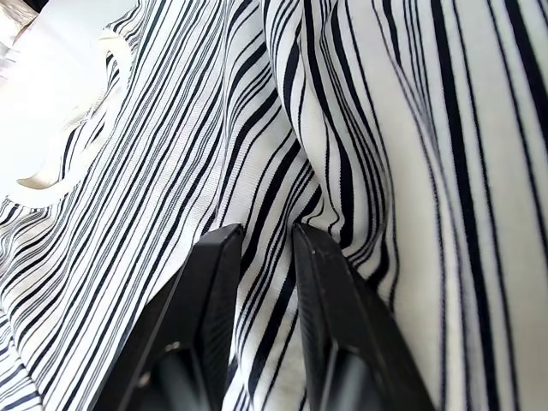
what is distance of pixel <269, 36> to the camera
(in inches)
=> 4.4in.
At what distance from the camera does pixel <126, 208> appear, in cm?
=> 15.7cm.
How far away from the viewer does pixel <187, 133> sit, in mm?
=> 149mm.
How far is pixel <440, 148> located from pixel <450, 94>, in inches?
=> 0.7in.
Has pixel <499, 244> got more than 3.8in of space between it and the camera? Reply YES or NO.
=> NO.
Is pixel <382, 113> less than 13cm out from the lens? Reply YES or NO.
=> YES.
